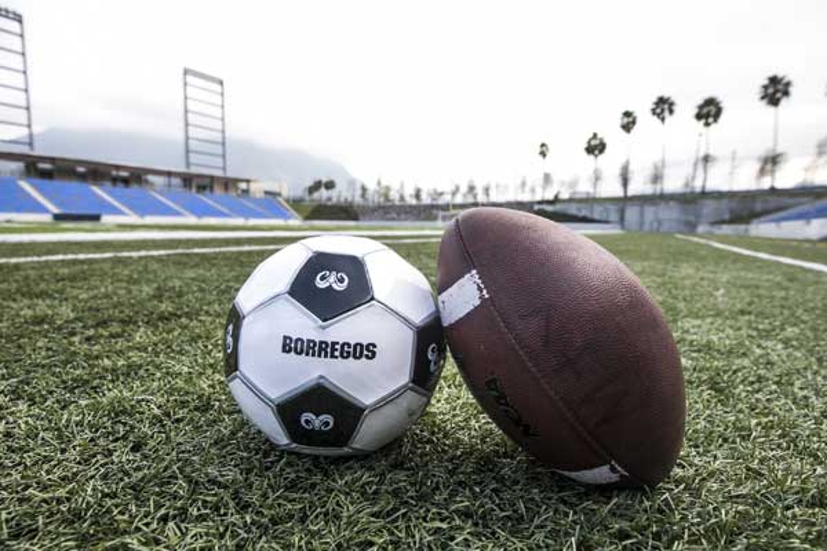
Find the distance between the american football at (561,346) and the camera. 48.7 centimeters
what is distance of point (598,335) to the camera 48.6 centimeters
What's the range from the camera to the soccer ball? 52.6 centimeters
What distance separates point (389,332) from the camera? 54.3 centimeters
Where along the depth axis is point (552,385), counting from the camera? 48.7 centimeters
